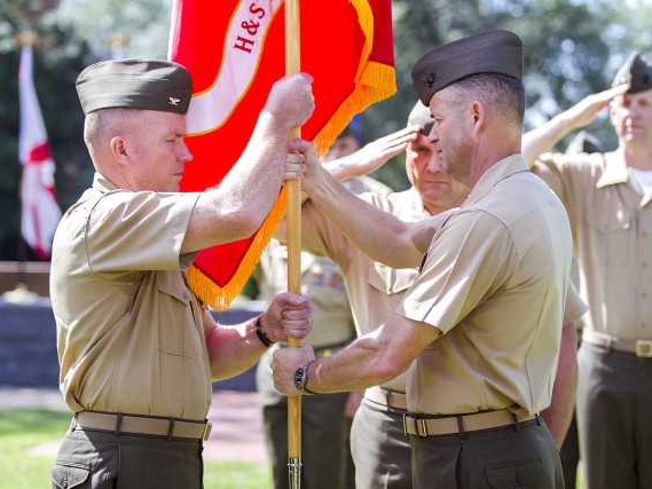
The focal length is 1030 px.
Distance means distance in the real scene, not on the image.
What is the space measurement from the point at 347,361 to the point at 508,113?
1.01m

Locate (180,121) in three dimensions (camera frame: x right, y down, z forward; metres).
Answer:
(-0.53, -0.45, 3.77)

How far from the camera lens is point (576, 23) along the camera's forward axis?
3242 centimetres

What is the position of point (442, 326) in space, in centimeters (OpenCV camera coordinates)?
(37, 26, 330)

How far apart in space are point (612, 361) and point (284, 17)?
2896 mm

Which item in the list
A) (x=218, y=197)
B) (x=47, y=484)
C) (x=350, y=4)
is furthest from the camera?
(x=47, y=484)

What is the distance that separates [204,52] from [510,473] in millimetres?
2047

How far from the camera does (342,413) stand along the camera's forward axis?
650 cm

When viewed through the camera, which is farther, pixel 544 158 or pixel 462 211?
pixel 544 158

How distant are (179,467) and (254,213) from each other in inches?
37.4

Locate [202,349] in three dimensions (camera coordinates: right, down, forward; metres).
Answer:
(-0.45, 0.38, 3.76)

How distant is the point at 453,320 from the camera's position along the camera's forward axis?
3.31 metres

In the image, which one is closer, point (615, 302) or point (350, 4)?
point (350, 4)

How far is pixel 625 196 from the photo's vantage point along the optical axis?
595 cm

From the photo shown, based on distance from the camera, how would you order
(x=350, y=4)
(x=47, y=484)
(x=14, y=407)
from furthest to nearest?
(x=14, y=407)
(x=47, y=484)
(x=350, y=4)

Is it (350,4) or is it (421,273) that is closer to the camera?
(421,273)

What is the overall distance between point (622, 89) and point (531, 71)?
27.6m

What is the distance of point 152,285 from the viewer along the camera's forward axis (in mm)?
3607

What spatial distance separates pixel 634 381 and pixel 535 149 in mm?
1439

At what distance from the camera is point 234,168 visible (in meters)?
3.48

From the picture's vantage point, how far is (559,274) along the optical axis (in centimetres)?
350

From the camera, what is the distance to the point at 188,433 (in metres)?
3.63

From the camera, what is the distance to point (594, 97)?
5706 millimetres
